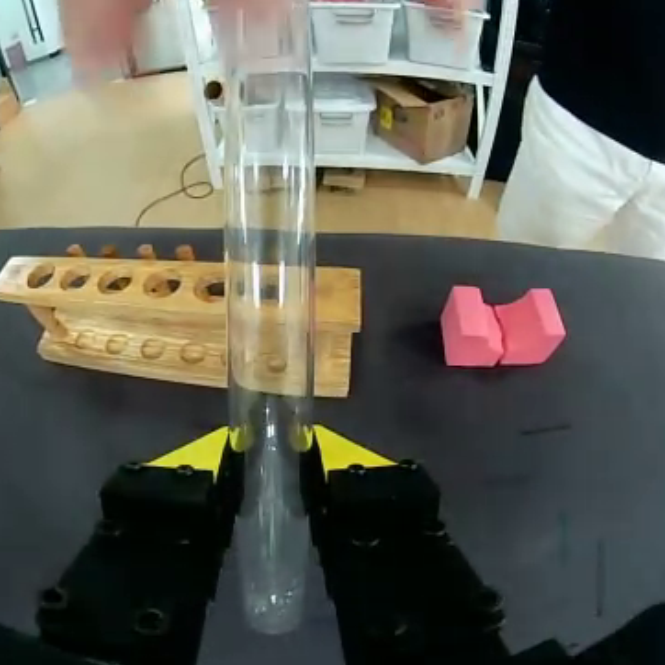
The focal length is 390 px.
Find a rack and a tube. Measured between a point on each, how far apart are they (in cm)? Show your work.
Rack: pixel (467, 164), depth ~ 144.9 cm
Tube: pixel (267, 54), depth ~ 8.8 cm
Gap in the image plane ~ 91.1 cm
Depth gap = 144.9 - 8.8 = 136.1 cm
Straight-line distance = sqrt(gap in the image plane**2 + depth gap**2) = sqrt(91.1**2 + 136.1**2) = 163.8 cm
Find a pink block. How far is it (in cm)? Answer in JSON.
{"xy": [473, 338], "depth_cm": 22.6}
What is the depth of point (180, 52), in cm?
289.0
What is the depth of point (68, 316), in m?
0.28
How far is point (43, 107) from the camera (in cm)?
289.9
